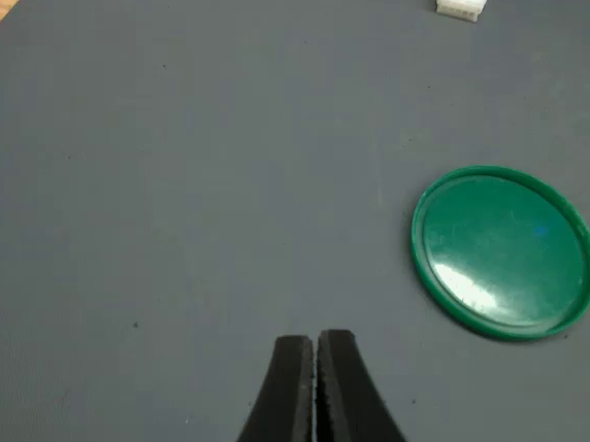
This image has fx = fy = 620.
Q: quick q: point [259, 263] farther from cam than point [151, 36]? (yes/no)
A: No.
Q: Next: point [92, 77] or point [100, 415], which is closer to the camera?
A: Point [100, 415].
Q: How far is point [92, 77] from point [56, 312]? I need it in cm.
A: 13.0 cm.
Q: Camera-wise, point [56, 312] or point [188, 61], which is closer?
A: Point [56, 312].
